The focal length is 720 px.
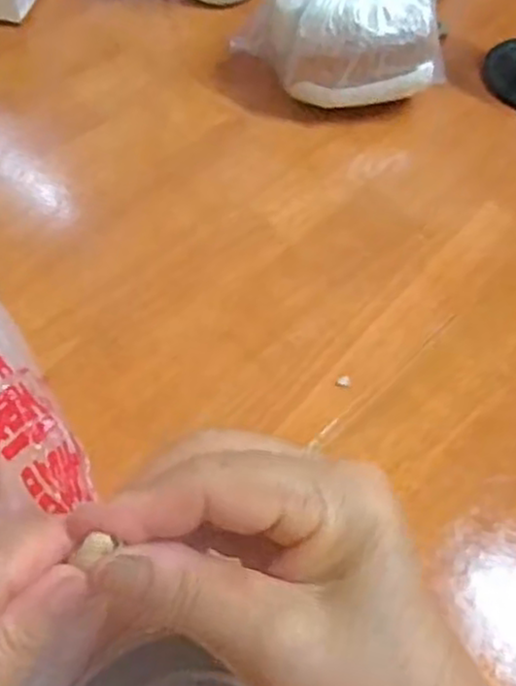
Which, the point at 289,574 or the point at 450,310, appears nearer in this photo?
the point at 289,574

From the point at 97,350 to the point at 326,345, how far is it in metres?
0.134

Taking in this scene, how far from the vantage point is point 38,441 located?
29.6 centimetres

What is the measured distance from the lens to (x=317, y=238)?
469mm

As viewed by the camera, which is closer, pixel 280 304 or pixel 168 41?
pixel 280 304

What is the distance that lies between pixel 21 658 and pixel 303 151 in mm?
405

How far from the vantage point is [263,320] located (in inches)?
16.97

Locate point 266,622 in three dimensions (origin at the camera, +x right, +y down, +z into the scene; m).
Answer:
(0.002, 0.076, 0.196)

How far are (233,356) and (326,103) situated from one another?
221 mm

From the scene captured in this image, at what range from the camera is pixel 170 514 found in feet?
0.675

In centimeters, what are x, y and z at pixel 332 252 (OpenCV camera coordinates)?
(4.8, -5.9, 46.4)

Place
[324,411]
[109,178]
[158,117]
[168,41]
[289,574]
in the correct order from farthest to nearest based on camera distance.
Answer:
[168,41]
[158,117]
[109,178]
[324,411]
[289,574]

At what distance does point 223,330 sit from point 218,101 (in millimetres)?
224

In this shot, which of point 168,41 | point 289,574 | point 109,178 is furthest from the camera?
point 168,41

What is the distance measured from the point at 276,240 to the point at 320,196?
0.177ft

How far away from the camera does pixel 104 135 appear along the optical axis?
1.730ft

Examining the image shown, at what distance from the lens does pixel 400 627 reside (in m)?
0.199

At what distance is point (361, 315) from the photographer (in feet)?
1.429

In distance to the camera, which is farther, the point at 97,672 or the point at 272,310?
the point at 272,310

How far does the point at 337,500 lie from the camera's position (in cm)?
20.1

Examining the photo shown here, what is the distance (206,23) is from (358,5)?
17.4cm

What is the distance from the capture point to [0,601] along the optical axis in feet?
0.646

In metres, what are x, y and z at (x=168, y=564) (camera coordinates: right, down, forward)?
(-0.026, 0.064, 0.209)
